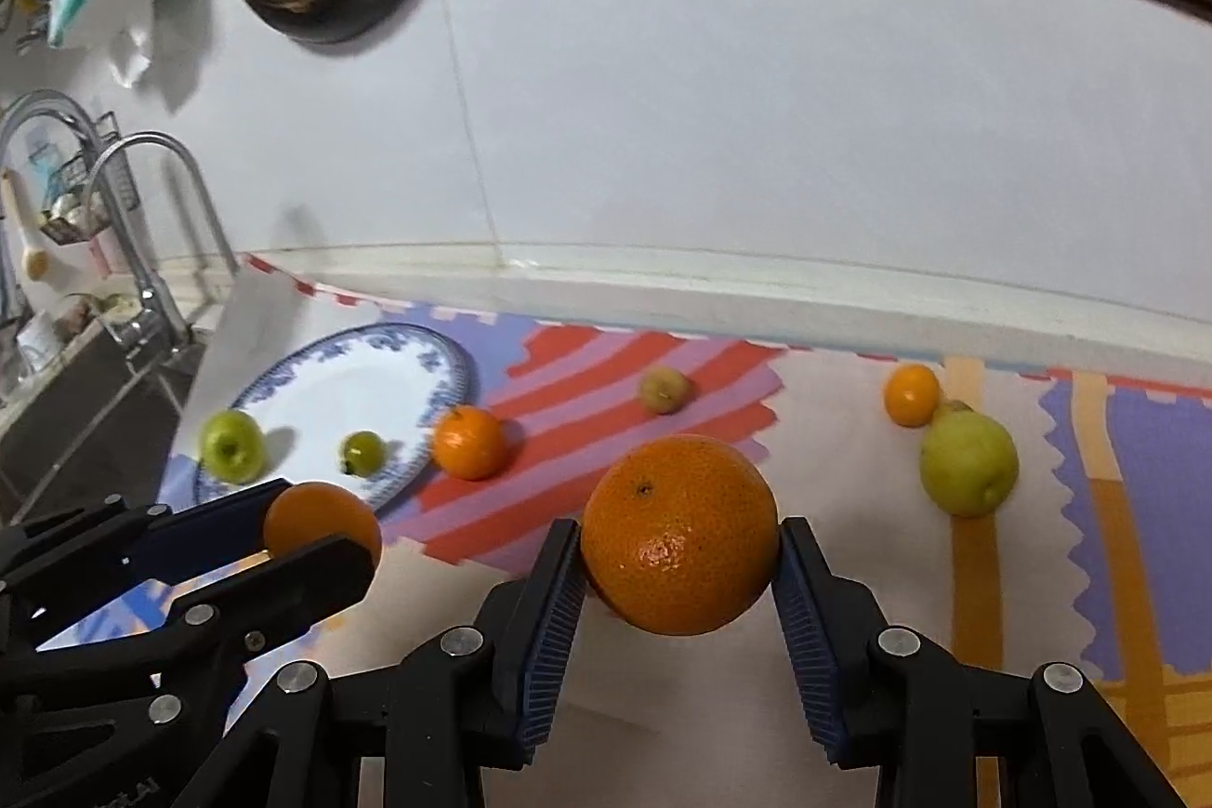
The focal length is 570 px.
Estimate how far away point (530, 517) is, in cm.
27.8
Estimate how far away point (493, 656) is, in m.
0.08
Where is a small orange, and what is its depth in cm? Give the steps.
Pixel: (471, 446)
Edge pixels: (471, 406), (471, 480)
Span in the image = 480 - 406 = 74 px
Actual span: about 3.9 cm
Depth = focal length * actual span / span in the image = 570 * 3.9 / 74 = 30.0 cm
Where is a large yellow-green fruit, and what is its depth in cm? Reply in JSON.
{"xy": [967, 455], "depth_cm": 23.3}
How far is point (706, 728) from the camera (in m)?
0.19
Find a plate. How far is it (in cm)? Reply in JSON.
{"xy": [388, 379], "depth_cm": 37.3}
